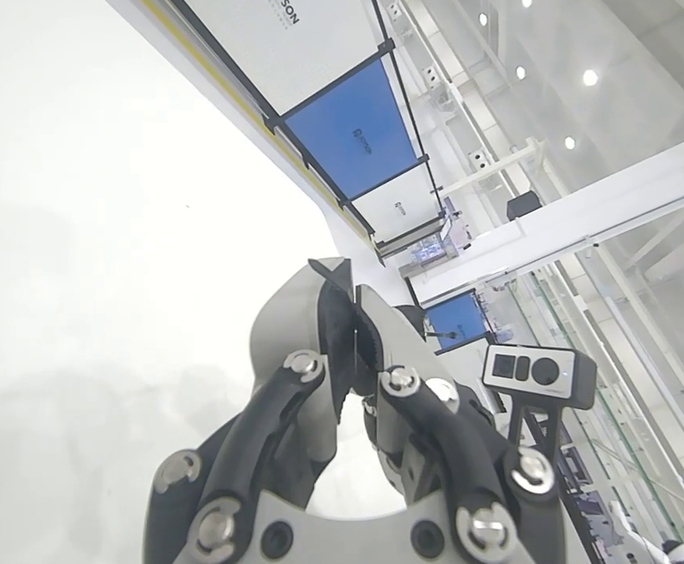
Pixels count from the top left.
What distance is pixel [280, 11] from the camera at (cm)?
Approx. 178.8 cm

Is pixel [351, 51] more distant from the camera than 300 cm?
Nope

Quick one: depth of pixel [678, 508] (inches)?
Approx. 154.9 in

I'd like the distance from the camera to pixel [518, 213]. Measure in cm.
Approx. 371.4 cm

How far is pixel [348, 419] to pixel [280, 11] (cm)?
Approx. 203.4 cm

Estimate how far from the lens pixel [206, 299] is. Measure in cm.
Approx. 30.8 cm

